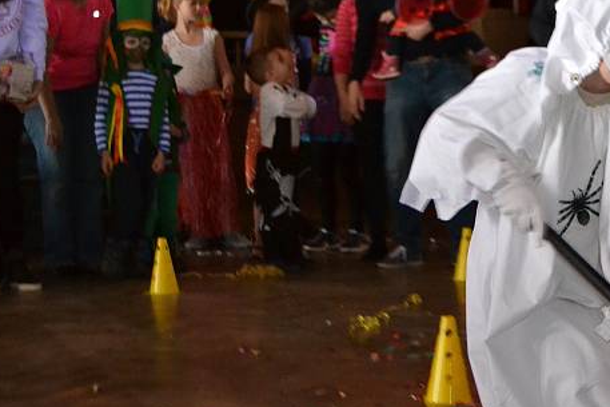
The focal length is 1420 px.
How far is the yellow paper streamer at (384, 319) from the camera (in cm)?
524.6
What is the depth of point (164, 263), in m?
6.094
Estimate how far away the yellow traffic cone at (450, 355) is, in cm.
413.3
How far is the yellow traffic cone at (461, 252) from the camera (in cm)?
635.2
